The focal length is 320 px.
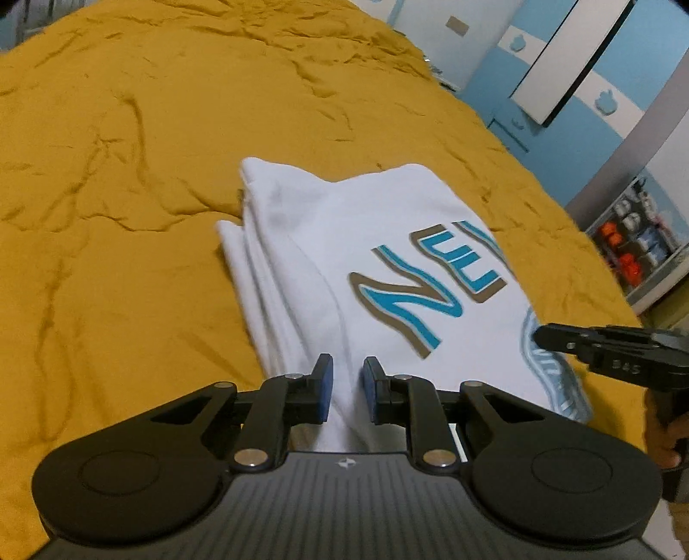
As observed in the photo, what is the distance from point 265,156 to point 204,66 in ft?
1.06

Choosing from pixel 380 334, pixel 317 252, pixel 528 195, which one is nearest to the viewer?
pixel 380 334

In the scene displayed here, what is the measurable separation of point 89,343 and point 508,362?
0.28 m

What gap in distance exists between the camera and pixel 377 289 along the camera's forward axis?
0.705 feet

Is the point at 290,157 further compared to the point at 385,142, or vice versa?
the point at 385,142

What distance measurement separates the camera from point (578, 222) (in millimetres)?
1547

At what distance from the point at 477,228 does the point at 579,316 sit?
8.29 inches

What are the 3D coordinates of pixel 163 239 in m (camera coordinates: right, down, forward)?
(-0.132, -0.035, 0.205)

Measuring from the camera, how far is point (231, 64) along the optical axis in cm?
47.9

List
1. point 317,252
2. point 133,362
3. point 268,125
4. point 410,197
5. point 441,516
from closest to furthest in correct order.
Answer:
point 441,516
point 133,362
point 317,252
point 410,197
point 268,125

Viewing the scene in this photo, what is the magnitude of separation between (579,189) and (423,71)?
1.03 m

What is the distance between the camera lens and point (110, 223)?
195 millimetres

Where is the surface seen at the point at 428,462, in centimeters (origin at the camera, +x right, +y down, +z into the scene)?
(1.7, 3.6, 5.8)

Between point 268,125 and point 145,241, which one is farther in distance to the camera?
point 268,125

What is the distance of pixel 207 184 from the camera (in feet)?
0.84

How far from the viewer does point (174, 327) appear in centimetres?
16.7

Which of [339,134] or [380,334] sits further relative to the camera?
[339,134]

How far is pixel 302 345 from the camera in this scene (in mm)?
165

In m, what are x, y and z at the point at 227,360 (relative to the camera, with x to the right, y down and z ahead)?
(-0.065, 0.041, 0.166)

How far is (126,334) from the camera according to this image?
151mm

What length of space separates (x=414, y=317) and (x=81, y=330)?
21.1 centimetres

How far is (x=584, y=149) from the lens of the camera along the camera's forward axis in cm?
124.3

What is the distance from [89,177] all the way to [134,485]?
0.950 ft
